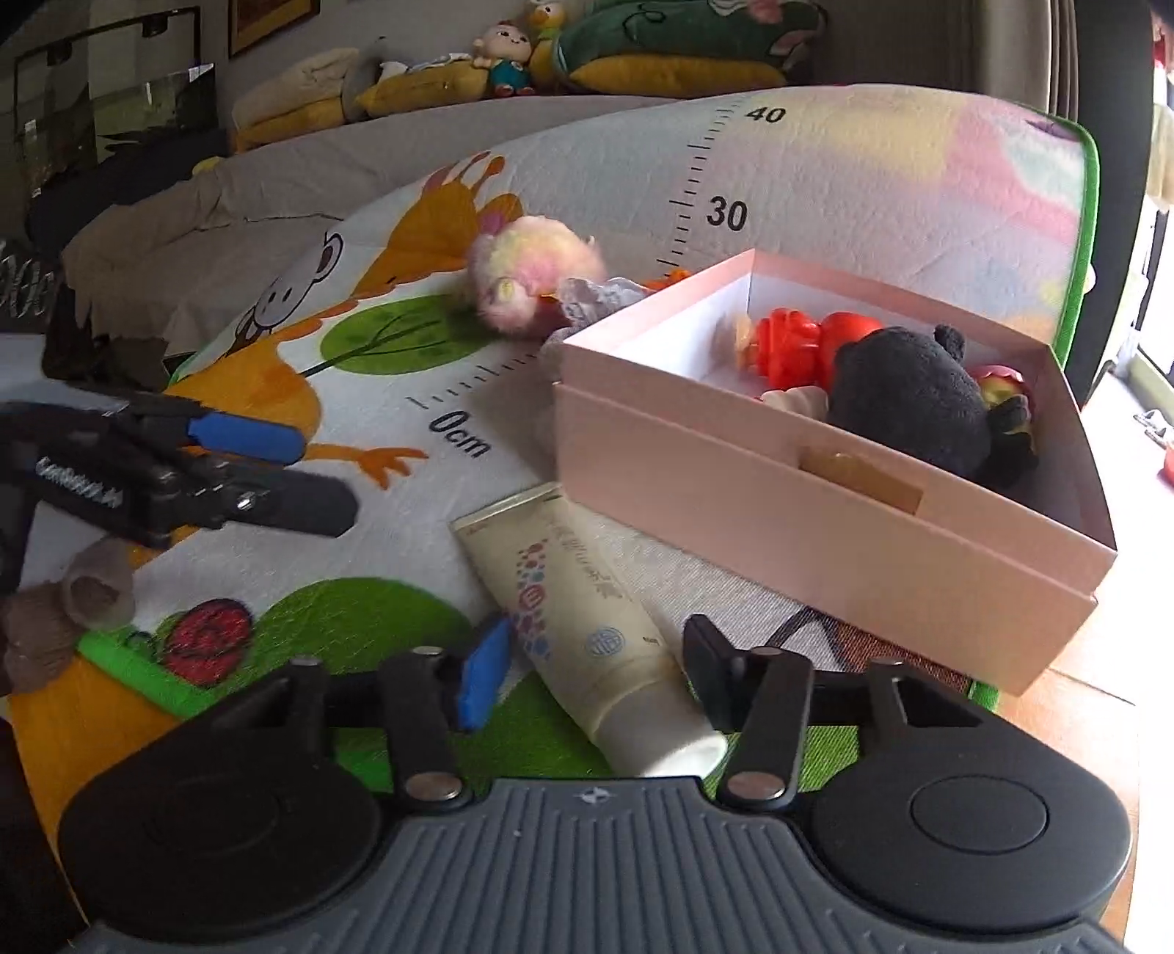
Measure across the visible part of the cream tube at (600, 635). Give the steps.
Physical span ≈ 3.2 cm
Edges: (540, 675), (642, 608)
Span in the image = √((642 - 540)² + (675 - 608)²) = 122 px
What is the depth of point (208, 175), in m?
1.46
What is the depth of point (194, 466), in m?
0.12
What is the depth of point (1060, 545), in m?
0.12
